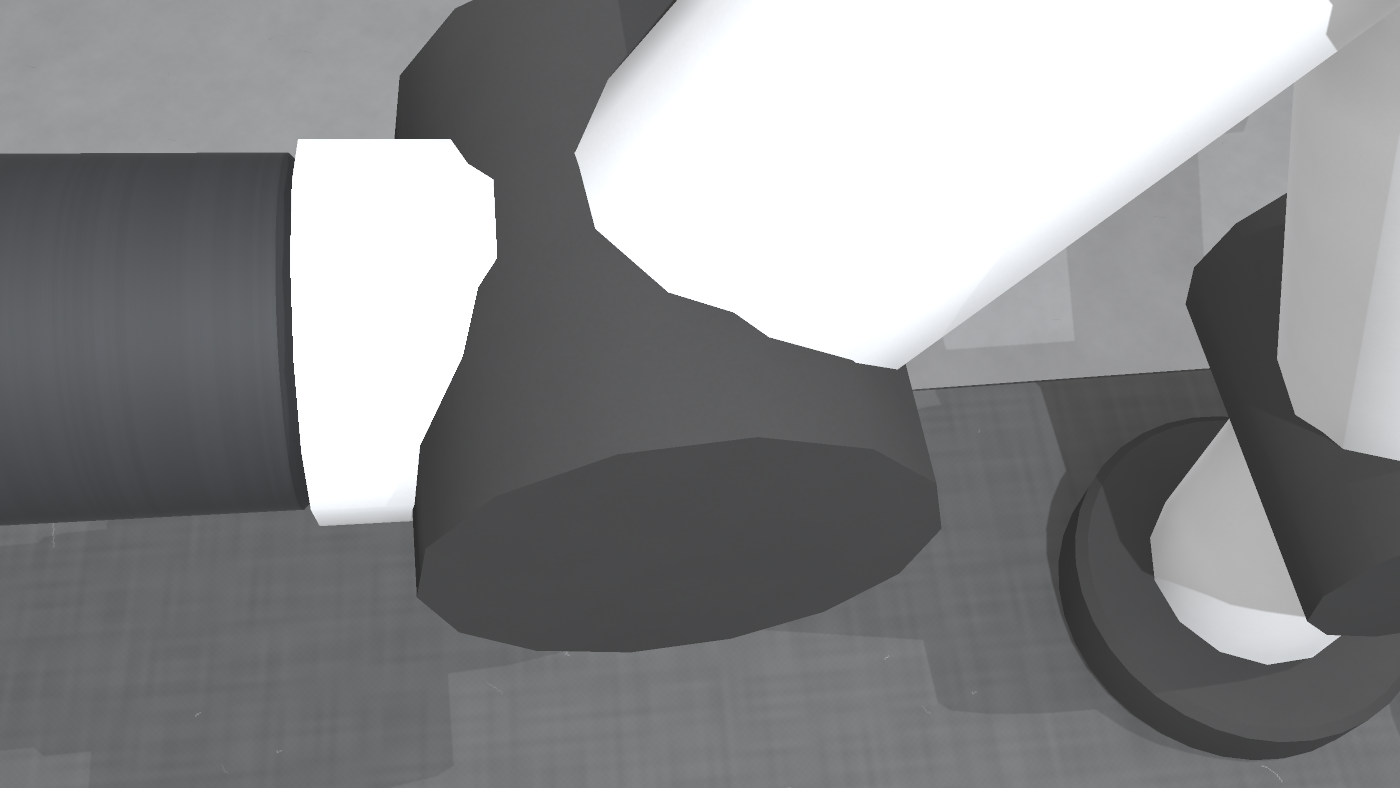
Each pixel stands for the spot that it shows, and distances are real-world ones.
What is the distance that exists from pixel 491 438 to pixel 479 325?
0.024 m

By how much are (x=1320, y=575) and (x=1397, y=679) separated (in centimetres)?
16.4

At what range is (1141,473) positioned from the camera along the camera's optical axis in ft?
1.791

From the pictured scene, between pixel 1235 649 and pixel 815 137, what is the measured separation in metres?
0.373

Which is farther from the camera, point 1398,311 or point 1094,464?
point 1094,464

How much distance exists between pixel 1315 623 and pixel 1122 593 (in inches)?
4.77

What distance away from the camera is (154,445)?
0.245m

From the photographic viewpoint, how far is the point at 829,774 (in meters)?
0.520

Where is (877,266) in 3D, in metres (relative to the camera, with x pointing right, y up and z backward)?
(0.029, 0.021, -0.220)

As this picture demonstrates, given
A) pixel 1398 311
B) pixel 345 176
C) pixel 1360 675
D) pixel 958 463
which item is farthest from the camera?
pixel 958 463

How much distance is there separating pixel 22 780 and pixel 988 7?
19.19 inches

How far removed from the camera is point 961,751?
20.68 inches

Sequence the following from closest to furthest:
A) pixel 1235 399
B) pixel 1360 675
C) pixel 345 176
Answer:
pixel 345 176, pixel 1235 399, pixel 1360 675

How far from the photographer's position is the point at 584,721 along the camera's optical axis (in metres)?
0.529

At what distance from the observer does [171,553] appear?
56.1 cm

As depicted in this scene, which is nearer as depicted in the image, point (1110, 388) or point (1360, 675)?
point (1360, 675)

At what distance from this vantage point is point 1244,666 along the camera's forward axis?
19.97 inches

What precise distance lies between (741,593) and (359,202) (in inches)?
4.41

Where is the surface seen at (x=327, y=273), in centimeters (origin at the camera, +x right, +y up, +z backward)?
(-6.7, 2.2, -24.2)

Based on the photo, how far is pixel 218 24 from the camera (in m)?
1.751

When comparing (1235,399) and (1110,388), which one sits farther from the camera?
(1110,388)

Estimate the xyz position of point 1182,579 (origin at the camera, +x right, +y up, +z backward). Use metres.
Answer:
(0.180, -0.069, -0.503)

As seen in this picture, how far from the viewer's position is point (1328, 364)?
0.342 meters
